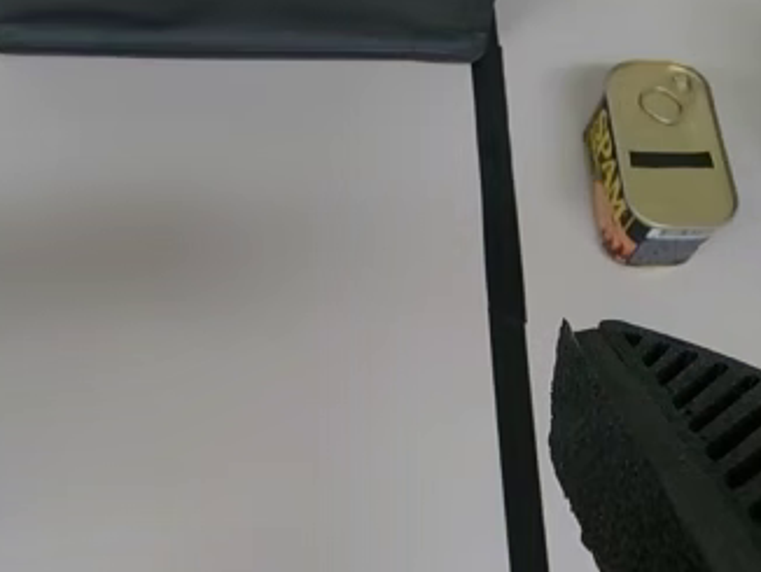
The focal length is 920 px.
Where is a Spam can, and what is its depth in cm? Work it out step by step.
Location: (659, 162)
Edge pixels: (649, 62), (672, 264)
Span in pixels = √((672 − 649)² + (264 − 62)²) = 203 px
True span ≈ 11.0 cm
Distance = focal length × true span / span in pixels = 920 × 11.0 / 203 = 49.9 cm
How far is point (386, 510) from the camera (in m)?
0.434
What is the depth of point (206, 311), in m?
0.477
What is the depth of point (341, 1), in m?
0.513
